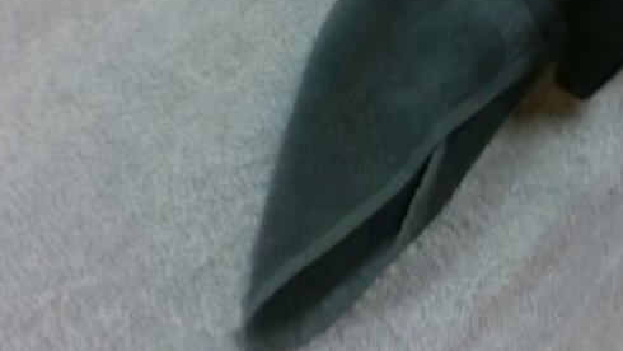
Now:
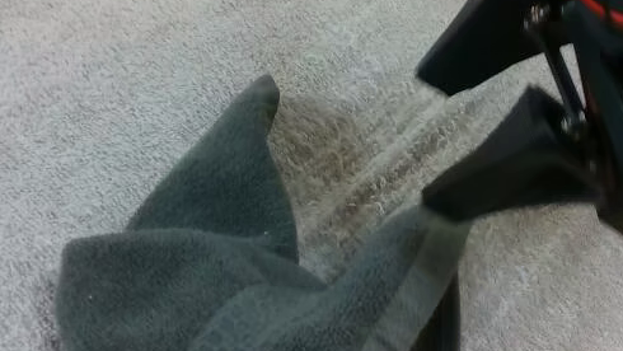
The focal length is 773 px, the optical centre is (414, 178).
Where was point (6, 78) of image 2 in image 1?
[173, 13]
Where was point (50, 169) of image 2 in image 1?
[215, 94]
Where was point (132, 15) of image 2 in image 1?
out of view
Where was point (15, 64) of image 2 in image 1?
[180, 0]
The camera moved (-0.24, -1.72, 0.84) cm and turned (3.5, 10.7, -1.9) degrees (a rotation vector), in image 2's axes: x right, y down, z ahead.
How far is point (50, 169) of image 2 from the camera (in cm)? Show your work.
Same point in image 1: (215, 94)
Lens distortion: small
Corrected for the turn = (215, 94) rotated by (-3.5, -10.7, 1.9) degrees = (55, 128)
Parallax in y = 128 - 169 = -41 px
Pixels from centre = 128 - 178 = -50 px
Depth = (focal length * move down - pixels from centre * move ahead) / parallax = (773 * (-1.72) - (-50) * 0.84) / (-41) = (-1329.56 - (-42)) / (-41) = -1287.56 / (-41) = 31.4 cm
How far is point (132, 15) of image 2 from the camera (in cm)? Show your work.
Same point in image 1: out of view, so can't triangulate
Depth: about 37.3 cm
